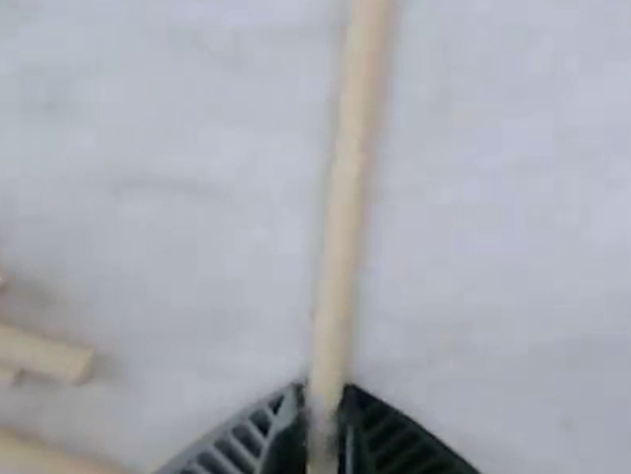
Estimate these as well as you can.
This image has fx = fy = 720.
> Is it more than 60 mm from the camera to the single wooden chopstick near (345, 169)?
yes
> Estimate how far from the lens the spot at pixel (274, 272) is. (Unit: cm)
12.1 cm
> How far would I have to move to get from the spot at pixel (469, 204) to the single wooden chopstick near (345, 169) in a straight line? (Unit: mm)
21 mm
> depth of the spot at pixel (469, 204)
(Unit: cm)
11.8 cm
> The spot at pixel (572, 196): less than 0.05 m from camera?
no
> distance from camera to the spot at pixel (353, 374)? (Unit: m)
0.130 m
